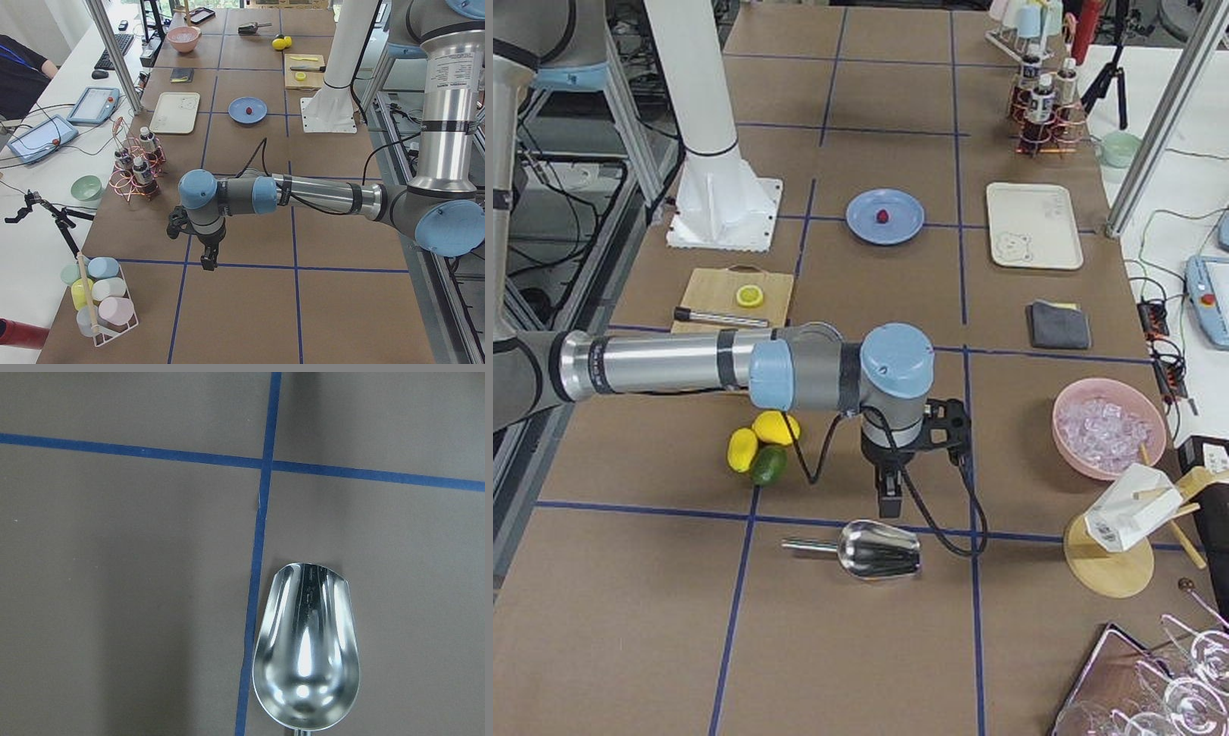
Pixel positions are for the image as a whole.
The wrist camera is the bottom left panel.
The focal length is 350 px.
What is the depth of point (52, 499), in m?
0.345
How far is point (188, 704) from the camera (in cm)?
35.1
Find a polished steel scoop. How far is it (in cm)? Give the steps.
Position in the image: (307, 653)
Edges: (255, 649), (358, 649)
Size in the image = 358 − 255 = 103 px
Actual size ≈ 9.9 cm
Distance from the camera = focal length × actual size / size in the image = 350 × 9.9 / 103 = 33.6 cm
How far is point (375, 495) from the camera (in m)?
0.349
